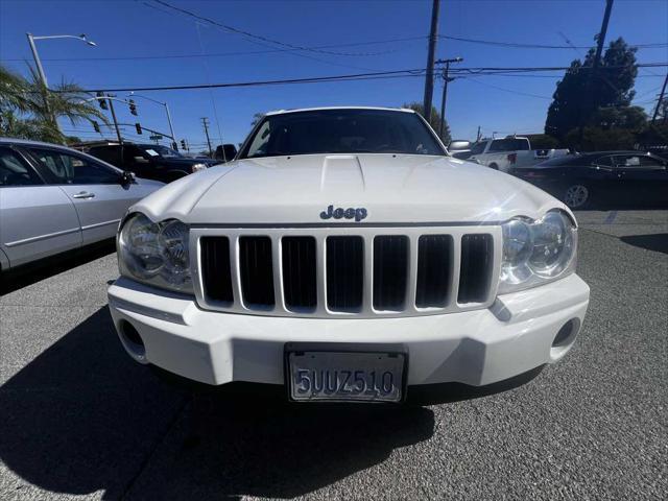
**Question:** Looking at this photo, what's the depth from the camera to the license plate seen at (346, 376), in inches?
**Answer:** 45.8 inches

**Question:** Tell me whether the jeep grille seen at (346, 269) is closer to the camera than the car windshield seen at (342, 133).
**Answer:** yes

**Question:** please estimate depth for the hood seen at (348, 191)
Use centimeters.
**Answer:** 128.1 centimeters

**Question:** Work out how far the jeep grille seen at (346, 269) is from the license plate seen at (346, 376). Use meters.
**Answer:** 0.322 meters

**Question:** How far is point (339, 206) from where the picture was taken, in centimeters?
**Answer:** 121.0 centimeters

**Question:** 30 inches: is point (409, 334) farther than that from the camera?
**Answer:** yes

